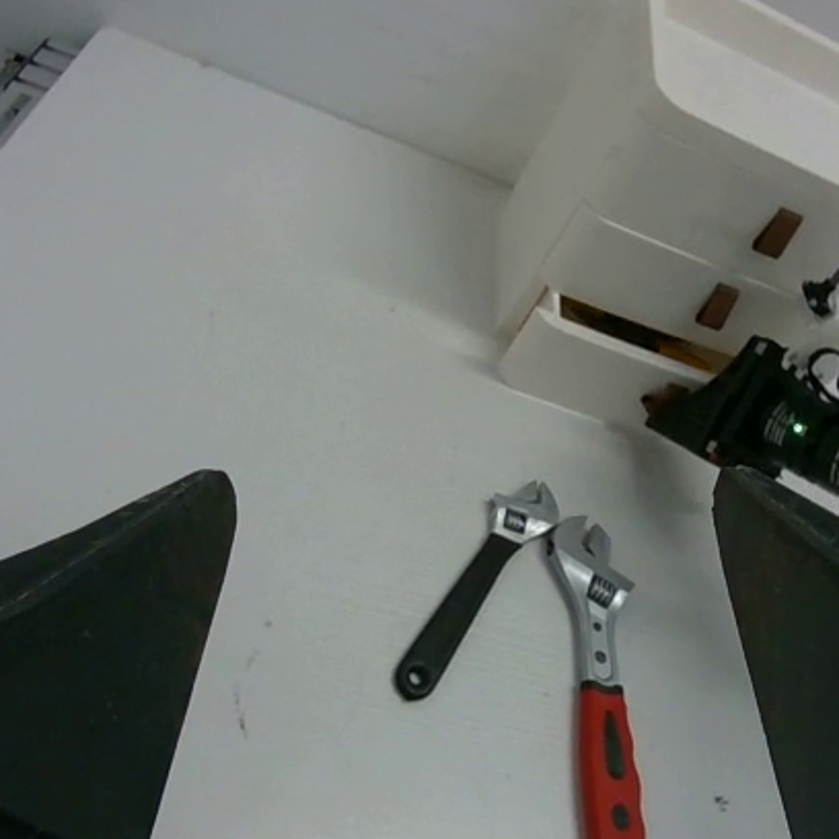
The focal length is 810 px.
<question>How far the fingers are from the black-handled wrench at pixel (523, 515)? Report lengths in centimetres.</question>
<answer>40.7 cm</answer>
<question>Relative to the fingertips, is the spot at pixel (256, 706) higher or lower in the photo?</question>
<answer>lower</answer>
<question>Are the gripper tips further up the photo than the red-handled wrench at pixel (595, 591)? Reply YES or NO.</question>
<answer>YES</answer>
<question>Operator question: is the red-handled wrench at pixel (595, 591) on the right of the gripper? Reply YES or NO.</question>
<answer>YES</answer>
